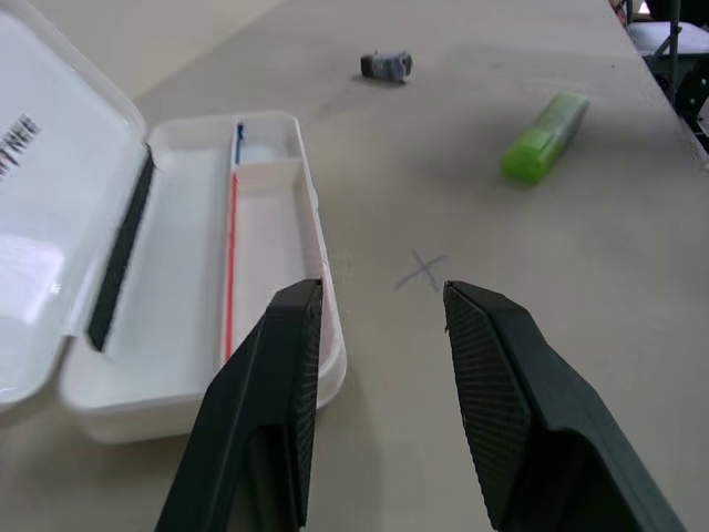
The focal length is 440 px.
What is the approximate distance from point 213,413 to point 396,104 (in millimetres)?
316

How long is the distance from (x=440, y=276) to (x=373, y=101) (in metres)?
0.19

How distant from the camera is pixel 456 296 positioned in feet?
0.30

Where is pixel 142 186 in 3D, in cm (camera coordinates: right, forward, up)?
(-11.6, 23.8, 4.4)

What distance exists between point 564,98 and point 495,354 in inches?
11.44

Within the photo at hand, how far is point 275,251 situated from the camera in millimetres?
211

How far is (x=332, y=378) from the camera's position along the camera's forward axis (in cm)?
13.8

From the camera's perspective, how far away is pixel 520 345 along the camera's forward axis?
0.227 ft

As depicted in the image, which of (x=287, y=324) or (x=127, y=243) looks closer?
(x=287, y=324)

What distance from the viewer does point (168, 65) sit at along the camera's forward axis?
0.41m

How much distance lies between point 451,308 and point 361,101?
28.3 centimetres

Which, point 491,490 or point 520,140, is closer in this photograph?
point 491,490

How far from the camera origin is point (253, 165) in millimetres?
235

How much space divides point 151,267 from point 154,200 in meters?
0.06

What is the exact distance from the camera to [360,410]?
0.15 metres

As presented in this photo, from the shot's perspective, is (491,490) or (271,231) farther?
(271,231)

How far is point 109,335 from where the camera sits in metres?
0.18

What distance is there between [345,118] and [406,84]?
77 millimetres

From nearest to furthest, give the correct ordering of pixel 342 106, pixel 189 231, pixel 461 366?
pixel 461 366 → pixel 189 231 → pixel 342 106

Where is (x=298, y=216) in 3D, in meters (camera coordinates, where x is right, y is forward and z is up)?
(-0.029, 0.226, 0.026)

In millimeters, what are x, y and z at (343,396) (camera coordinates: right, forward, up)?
(-4, 152, -44)

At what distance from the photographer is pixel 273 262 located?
0.21 meters

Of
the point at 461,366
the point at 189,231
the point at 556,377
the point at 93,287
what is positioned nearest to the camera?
the point at 556,377
